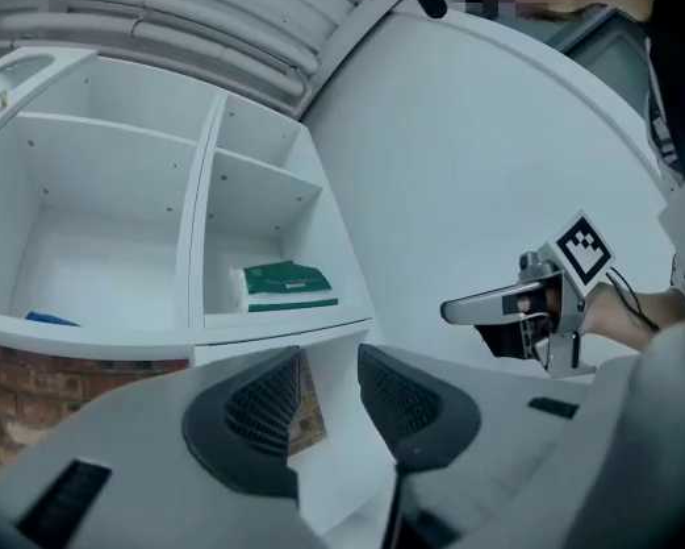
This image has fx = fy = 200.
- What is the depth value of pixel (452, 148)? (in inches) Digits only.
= 20.5
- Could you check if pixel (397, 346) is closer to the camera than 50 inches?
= Yes
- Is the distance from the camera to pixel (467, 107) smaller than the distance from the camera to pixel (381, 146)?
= Yes
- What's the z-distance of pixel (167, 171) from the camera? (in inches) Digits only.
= 10.4
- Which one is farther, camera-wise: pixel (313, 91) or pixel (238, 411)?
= pixel (313, 91)
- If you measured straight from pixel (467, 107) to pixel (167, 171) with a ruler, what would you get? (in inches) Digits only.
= 33.7
